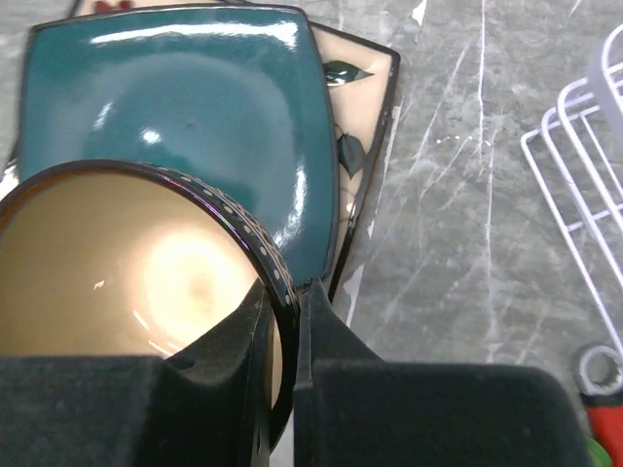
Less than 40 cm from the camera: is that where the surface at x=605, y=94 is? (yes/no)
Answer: yes
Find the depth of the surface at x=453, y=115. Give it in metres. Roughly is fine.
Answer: 0.29 m
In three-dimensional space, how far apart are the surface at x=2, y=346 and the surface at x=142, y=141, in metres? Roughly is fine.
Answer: 0.14 m
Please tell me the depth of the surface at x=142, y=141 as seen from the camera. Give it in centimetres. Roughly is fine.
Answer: 25 cm
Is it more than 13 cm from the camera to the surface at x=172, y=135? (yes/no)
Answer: yes
